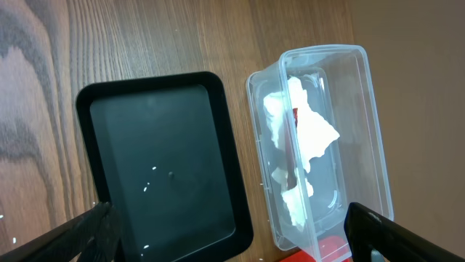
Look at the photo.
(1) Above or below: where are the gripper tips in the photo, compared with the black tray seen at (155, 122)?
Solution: In the photo, the gripper tips are below the black tray seen at (155, 122).
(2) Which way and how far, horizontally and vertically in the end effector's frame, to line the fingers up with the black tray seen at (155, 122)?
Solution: It's 11.1 cm left and 6.6 cm down in the gripper's frame.
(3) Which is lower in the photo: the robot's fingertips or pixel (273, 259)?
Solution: In the photo, pixel (273, 259) appears lower than the robot's fingertips.
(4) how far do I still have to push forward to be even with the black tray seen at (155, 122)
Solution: About 24.0 cm.
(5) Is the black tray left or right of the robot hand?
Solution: Easy: left.
